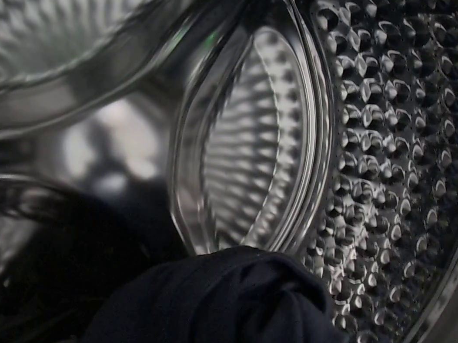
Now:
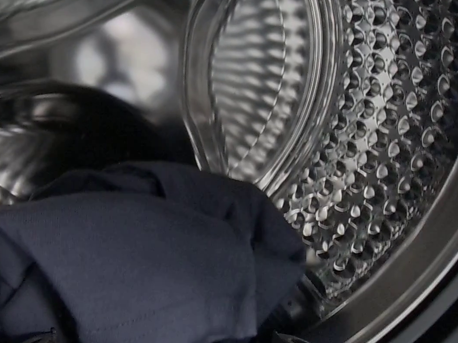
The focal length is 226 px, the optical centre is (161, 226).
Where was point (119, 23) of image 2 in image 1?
[112, 110]
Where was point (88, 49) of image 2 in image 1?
[80, 136]
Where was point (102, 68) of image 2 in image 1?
[93, 156]
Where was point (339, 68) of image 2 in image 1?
[334, 150]
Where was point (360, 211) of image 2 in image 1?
[361, 302]
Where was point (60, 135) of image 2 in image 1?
[43, 223]
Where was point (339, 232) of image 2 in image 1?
[342, 324]
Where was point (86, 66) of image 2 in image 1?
[75, 154]
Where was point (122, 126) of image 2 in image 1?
[110, 219]
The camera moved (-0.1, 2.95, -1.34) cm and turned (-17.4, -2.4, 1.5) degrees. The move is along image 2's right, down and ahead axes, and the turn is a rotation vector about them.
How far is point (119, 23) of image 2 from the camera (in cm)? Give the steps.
In image 1: (112, 110)
Lens distortion: too large to triangulate
Estimated depth ≈ 13.4 cm
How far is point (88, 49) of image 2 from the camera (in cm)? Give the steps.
In image 1: (80, 136)
Lens distortion: too large to triangulate
Estimated depth ≈ 14.3 cm
